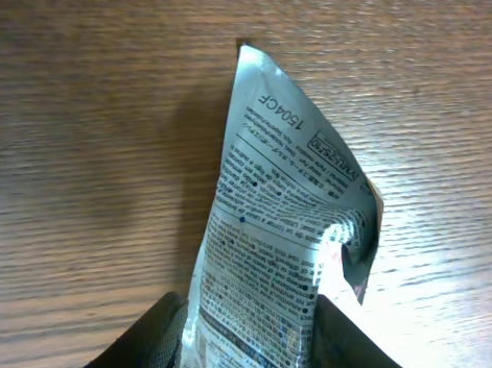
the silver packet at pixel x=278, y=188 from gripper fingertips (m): 0.04
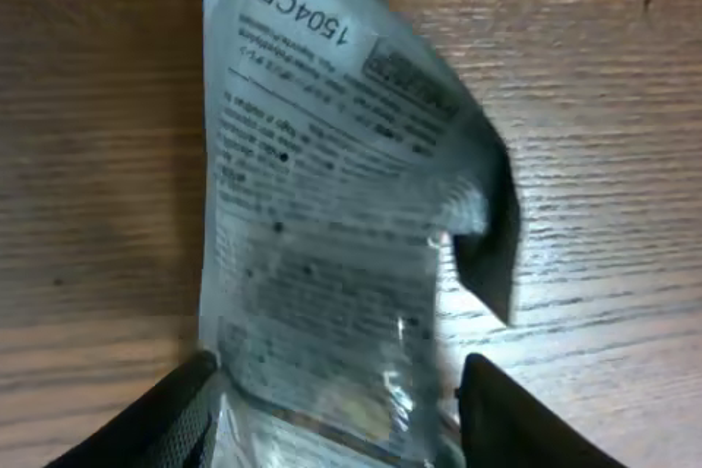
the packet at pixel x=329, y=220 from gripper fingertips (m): 0.03
